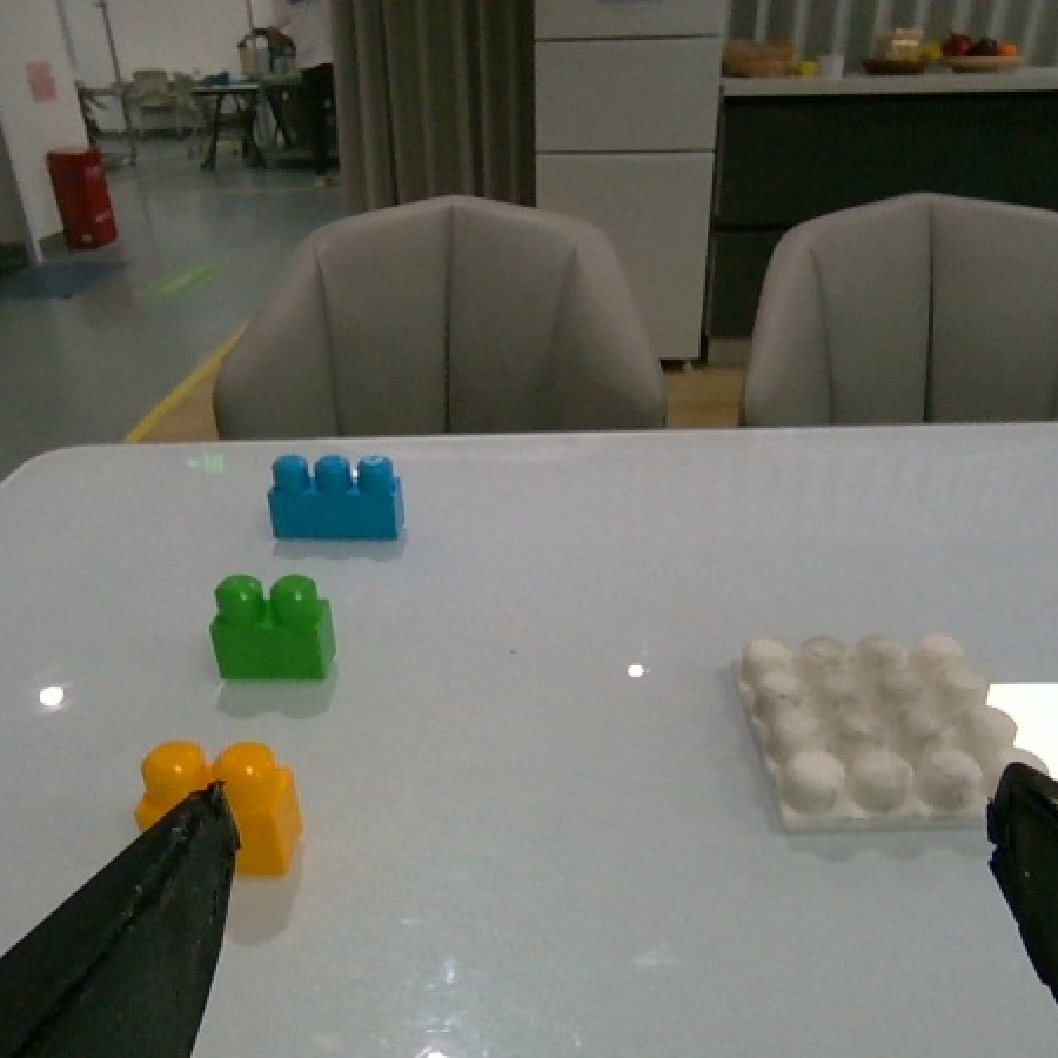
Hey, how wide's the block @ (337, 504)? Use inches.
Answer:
2.4
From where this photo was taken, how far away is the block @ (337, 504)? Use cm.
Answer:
70.6
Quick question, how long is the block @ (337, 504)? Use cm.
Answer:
10.1
